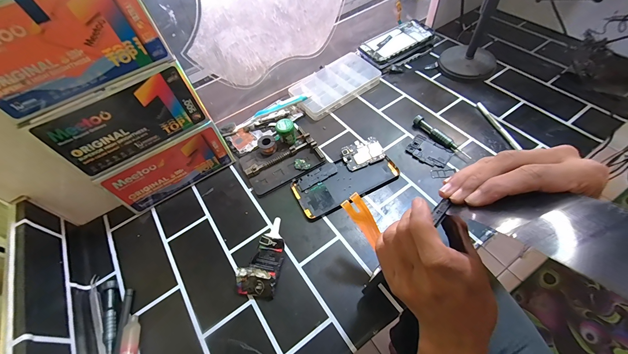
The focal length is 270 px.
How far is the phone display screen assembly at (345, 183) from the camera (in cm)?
42.6
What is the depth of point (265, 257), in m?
0.34
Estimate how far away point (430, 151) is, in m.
0.44
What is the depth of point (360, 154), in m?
0.44
